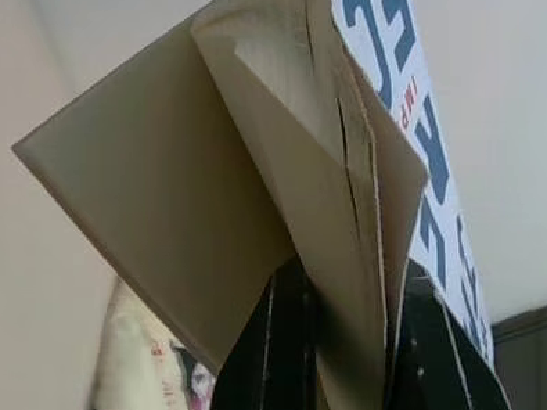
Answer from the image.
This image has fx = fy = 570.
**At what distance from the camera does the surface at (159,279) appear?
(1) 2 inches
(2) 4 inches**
2

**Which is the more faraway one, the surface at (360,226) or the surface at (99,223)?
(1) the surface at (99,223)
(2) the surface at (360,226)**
1

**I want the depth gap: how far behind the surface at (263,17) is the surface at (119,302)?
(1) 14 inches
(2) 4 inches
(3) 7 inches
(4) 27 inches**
4

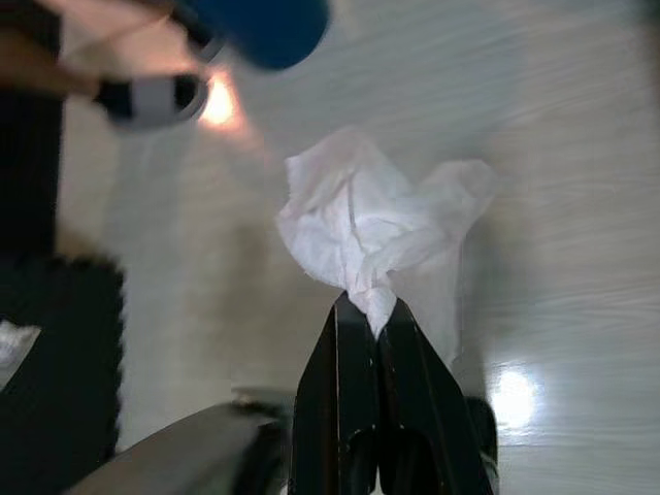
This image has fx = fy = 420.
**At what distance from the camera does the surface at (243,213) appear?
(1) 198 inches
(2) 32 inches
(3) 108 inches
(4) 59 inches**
2

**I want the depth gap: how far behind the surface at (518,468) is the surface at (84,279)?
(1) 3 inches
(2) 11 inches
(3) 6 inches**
2

